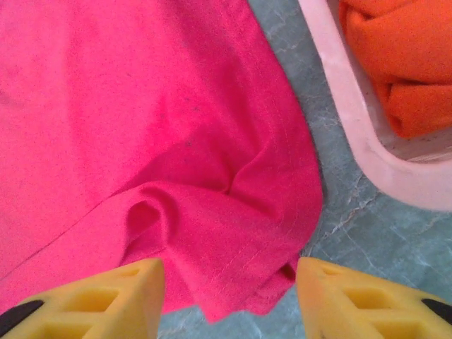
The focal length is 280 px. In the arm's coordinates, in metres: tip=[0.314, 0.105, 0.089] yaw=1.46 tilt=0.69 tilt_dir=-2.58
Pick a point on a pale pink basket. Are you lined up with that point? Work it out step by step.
Pale pink basket: at (427, 172)
Where the gripper would land if lowered vertically: (277, 242)
Gap right in the image ≈ 0.055 m
Gap up in the image ≈ 0.031 m
Image right, in the arm's axes = (cos(yaw), sin(yaw)) = (cos(1.46), sin(1.46)) = (0.111, 0.994)
Image up, in the arm's axes = (-sin(yaw), cos(yaw)) = (-0.994, 0.111)
Move = gap right × image right + gap up × image up = 0.055 × (0.111, 0.994) + 0.031 × (-0.994, 0.111) = (-0.025, 0.058) m
Goal = tip + move = (0.314, 0.105) + (-0.025, 0.058) = (0.289, 0.163) m
Length of the move = √((-0.025)² + 0.058²) = 0.063 m
Lined up (within 0.02 m)? 0.063 ≥ 0.02, so no
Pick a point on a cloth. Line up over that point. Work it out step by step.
Cloth: at (156, 138)
Where the gripper would land if lowered vertically: (277, 242)
Gap right in the image ≈ -0.094 m
Gap up in the image ≈ 0.063 m
Image right, in the arm's axes = (cos(yaw), sin(yaw)) = (cos(1.46), sin(1.46)) = (0.111, 0.994)
Image up, in the arm's axes = (-sin(yaw), cos(yaw)) = (-0.994, 0.111)
Move = gap right × image right + gap up × image up = -0.094 × (0.111, 0.994) + 0.063 × (-0.994, 0.111) = (-0.073, -0.086) m
Goal = tip + move = (0.314, 0.105) + (-0.073, -0.086) = (0.241, 0.019) m
Length of the move = √((-0.073)² + (-0.086)²) = 0.113 m
Lined up to begin with (within 0.02 m)? 0.113 ≥ 0.02, so no
